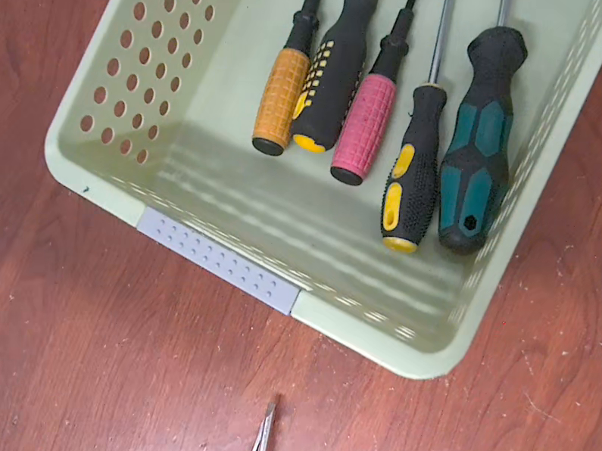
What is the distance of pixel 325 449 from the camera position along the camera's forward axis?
26.6cm

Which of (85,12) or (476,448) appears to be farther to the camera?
(85,12)

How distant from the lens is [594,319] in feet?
0.799

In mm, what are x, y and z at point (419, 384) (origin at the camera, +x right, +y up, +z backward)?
(61, -77, -259)

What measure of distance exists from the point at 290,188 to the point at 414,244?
0.265ft

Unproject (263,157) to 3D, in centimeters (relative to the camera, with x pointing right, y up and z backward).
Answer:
(-2.2, 3.7, -30.3)

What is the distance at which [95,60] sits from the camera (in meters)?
0.249

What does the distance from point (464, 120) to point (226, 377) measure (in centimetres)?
18.2

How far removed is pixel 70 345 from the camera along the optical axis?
1.043 feet

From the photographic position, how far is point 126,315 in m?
0.311

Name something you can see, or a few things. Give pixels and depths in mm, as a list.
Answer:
- bin [145, 38]: 270 mm

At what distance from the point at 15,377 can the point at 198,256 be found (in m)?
0.191

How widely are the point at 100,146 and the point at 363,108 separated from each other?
0.139 metres

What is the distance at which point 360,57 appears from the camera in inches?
11.17

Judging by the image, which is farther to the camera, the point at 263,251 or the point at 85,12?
the point at 85,12

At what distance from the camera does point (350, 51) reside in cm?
28.1

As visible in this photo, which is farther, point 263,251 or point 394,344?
point 263,251

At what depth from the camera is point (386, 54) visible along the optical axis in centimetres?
28.3
